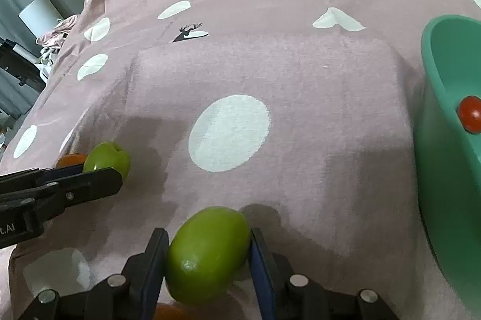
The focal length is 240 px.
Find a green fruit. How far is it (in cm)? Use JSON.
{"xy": [209, 246], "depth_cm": 9.6}
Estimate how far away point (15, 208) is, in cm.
8.5
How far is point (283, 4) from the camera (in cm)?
27.1
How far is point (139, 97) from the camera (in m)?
0.248
